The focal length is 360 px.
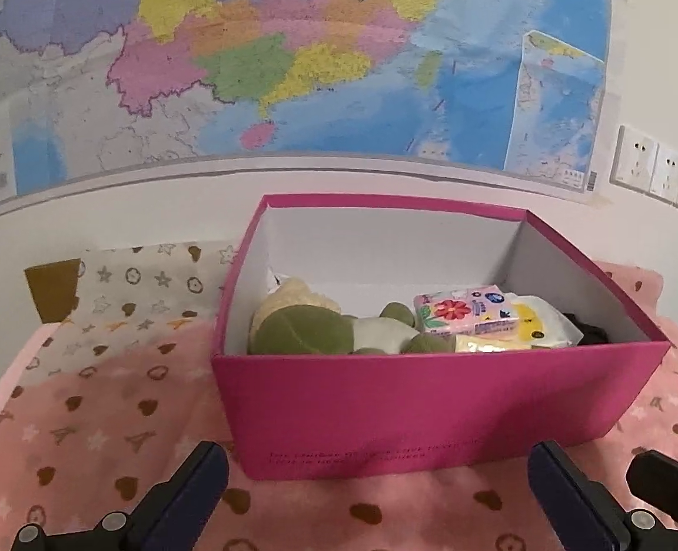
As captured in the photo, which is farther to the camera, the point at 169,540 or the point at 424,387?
the point at 424,387

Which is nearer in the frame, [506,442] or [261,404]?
[261,404]

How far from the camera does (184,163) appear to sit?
36.2 centimetres

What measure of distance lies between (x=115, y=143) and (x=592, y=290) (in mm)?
512

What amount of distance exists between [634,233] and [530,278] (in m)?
0.257

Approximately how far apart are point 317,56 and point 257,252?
0.209 metres

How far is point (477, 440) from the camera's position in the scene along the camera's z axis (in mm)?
194

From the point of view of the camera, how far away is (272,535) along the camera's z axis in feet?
0.539

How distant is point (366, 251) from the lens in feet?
1.286

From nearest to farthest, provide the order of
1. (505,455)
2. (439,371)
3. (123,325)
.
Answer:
1. (439,371)
2. (505,455)
3. (123,325)

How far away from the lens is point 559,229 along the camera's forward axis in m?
0.423

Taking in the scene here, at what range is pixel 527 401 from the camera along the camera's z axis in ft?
0.586

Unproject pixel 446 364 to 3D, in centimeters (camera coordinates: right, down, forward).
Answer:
(4.9, 4.0, 15.7)

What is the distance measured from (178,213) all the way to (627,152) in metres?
0.579

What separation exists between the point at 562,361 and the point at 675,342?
0.396m

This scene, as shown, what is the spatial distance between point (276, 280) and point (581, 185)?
16.01 inches

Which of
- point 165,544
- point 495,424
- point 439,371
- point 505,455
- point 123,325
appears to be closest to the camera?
point 165,544

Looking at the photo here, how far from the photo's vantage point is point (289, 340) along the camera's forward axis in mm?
218

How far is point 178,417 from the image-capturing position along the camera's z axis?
0.241 m

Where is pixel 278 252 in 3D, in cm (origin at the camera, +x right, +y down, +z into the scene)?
(-6.5, -2.6, 38.4)

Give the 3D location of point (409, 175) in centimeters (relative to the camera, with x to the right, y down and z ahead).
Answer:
(7.5, -11.2, 38.8)

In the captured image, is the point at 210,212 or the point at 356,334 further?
the point at 210,212

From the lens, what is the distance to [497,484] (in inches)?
7.65
